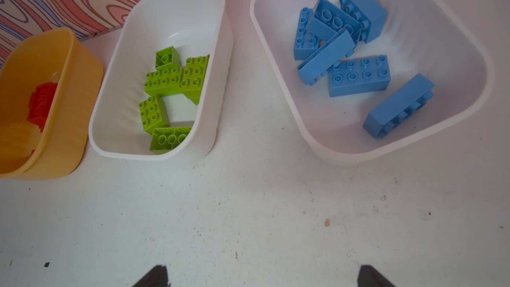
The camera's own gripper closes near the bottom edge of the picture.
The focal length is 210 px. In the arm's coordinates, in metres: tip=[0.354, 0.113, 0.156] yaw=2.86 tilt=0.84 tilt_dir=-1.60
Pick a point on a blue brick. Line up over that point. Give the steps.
Blue brick: at (409, 98)
Where the gripper would land: (292, 252)
Error right in the image ~ 0.128 m
Error up in the image ~ 0.137 m
Image right, in the arm's axes = (cos(yaw), sin(yaw)) = (cos(2.86), sin(2.86)) = (-0.961, 0.278)
Image up, in the arm's axes = (-sin(yaw), cos(yaw)) = (-0.278, -0.961)
Move = error right * image right + error up * image up = 0.128 * (-0.961, 0.278) + 0.137 * (-0.278, -0.961) = (-0.161, -0.096) m
Goal = tip + move = (0.354, 0.113) + (-0.161, -0.096) = (0.193, 0.017) m
Length of the move = sqrt((-0.161)**2 + (-0.096)**2) = 0.187 m
Already lined up (within 0.02 m)? 0.187 >= 0.02, so no
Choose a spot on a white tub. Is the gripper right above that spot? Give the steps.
White tub: at (179, 17)
Where the gripper would land: (292, 252)
Error right in the image ~ -0.161 m
Error up in the image ~ 0.332 m
Image right, in the arm's axes = (cos(yaw), sin(yaw)) = (cos(2.86), sin(2.86)) = (-0.961, 0.278)
Image up, in the arm's axes = (-sin(yaw), cos(yaw)) = (-0.278, -0.961)
Move = error right * image right + error up * image up = -0.161 * (-0.961, 0.278) + 0.332 * (-0.278, -0.961) = (0.062, -0.364) m
Goal = tip + move = (0.354, 0.113) + (0.062, -0.364) = (0.416, -0.251) m
Length of the move = sqrt(0.062**2 + (-0.364)**2) = 0.369 m
Lined up (within 0.02 m)? 0.369 >= 0.02, so no
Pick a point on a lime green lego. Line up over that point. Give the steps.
Lime green lego: at (152, 109)
Where the gripper would land: (292, 252)
Error right in the image ~ -0.192 m
Error up in the image ~ 0.183 m
Image right, in the arm's axes = (cos(yaw), sin(yaw)) = (cos(2.86), sin(2.86)) = (-0.961, 0.278)
Image up, in the arm's axes = (-sin(yaw), cos(yaw)) = (-0.278, -0.961)
Move = error right * image right + error up * image up = -0.192 * (-0.961, 0.278) + 0.183 * (-0.278, -0.961) = (0.134, -0.229) m
Goal = tip + move = (0.354, 0.113) + (0.134, -0.229) = (0.488, -0.116) m
Length of the move = sqrt(0.134**2 + (-0.229)**2) = 0.265 m
Already lined up (within 0.02 m)? 0.265 >= 0.02, so no
